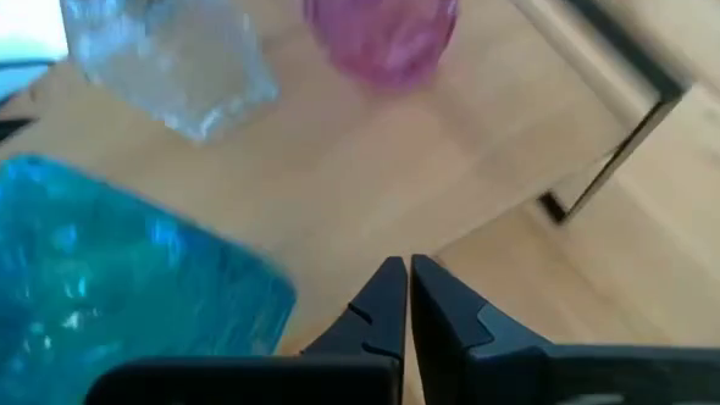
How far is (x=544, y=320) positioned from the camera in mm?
269

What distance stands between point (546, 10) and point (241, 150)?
0.15m

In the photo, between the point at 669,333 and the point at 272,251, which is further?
the point at 669,333

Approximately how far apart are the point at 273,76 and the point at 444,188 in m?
0.11

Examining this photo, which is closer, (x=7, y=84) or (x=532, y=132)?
(x=532, y=132)

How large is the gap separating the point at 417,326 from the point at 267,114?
14.8 centimetres

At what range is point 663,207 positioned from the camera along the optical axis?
26.6cm

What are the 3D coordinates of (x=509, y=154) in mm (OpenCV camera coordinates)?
(61, -20, 160)

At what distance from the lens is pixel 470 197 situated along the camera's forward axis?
6.32 inches

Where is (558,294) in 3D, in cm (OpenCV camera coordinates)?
(13.8, 6.4, 27.1)

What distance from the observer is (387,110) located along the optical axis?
0.18m

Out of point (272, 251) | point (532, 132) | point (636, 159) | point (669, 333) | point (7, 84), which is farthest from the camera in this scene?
point (7, 84)

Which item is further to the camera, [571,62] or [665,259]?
[665,259]

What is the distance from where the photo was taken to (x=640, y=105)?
0.13 metres

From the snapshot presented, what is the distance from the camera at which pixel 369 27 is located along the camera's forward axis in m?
0.14

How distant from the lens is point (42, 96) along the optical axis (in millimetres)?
489

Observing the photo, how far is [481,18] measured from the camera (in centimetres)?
17.9

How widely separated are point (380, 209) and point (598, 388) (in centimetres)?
13.8

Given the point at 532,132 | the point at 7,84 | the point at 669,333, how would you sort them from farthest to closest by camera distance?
the point at 7,84, the point at 669,333, the point at 532,132

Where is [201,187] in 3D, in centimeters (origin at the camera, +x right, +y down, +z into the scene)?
(-8.0, -0.8, 20.2)

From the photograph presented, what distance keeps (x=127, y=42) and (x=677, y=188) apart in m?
0.33

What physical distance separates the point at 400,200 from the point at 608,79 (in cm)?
9.0

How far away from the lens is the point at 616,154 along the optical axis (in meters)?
0.16
